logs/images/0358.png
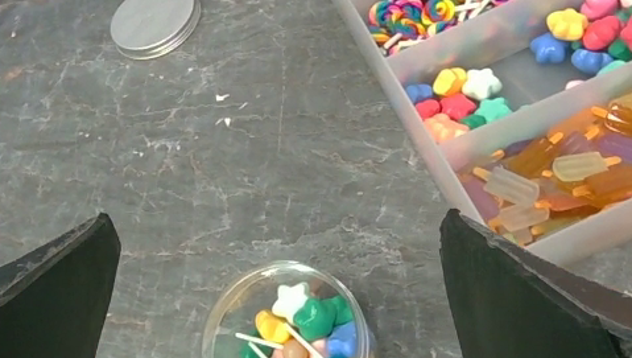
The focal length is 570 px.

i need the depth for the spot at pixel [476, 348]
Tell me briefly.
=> Its depth is about 12.4 cm.
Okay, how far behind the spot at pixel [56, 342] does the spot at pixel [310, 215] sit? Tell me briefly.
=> Depth difference is 26.8 cm.
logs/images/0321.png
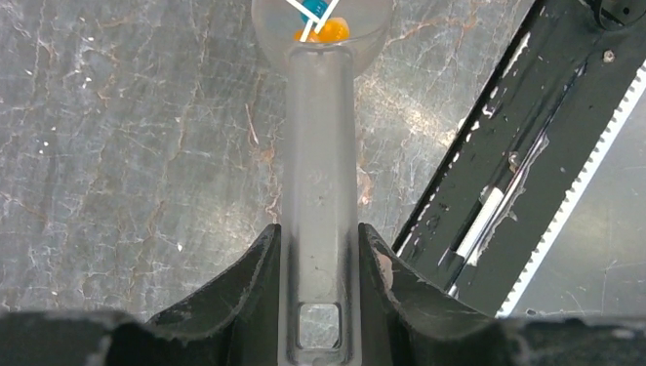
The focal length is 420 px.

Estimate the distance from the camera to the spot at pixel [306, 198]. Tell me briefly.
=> Around 13.5 cm.
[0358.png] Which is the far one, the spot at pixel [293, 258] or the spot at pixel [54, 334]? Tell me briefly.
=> I'd go with the spot at pixel [293, 258].
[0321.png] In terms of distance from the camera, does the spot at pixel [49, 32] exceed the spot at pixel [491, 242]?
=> No.
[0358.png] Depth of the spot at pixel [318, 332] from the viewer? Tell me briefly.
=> Close to 30.1 cm.
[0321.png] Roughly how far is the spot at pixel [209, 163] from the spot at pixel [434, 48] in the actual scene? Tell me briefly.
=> Roughly 21.5 cm in a straight line.
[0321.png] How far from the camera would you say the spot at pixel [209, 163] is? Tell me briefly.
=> It's about 35.0 cm away.
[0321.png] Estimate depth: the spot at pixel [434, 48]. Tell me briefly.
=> The spot at pixel [434, 48] sits about 36.2 cm away.
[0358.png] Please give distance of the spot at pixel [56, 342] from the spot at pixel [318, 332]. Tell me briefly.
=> Somewhere around 20.7 cm.
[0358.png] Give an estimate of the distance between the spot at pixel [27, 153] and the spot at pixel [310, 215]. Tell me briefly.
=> Approximately 26.0 cm.
